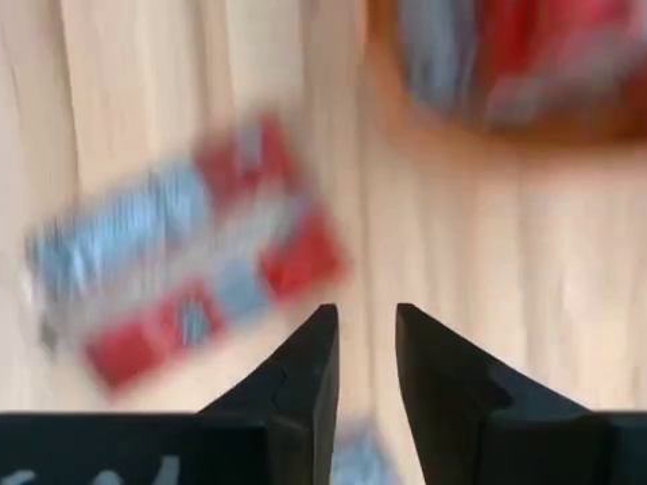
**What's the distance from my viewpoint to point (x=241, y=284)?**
0.27 metres

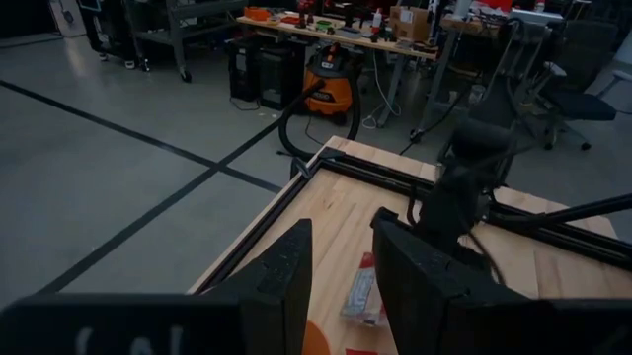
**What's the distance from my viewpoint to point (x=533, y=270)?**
0.65 metres

